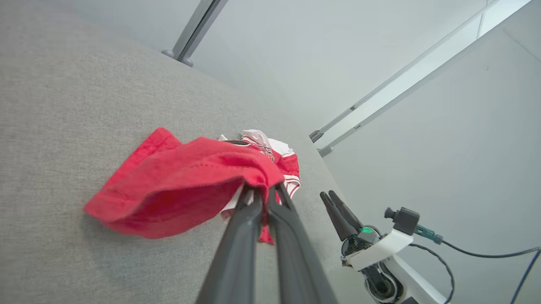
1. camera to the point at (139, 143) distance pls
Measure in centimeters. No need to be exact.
Roughly 23 cm.
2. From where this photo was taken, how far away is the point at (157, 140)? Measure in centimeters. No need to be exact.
Maybe 23 cm.
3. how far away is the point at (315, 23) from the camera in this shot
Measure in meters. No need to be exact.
It's roughly 0.61 m from the lens.
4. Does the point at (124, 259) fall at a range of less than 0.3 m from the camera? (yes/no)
yes
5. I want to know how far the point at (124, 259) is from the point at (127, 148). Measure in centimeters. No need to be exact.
It's about 11 cm.
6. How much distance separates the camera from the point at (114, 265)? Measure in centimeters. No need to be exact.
About 17 cm from the camera.
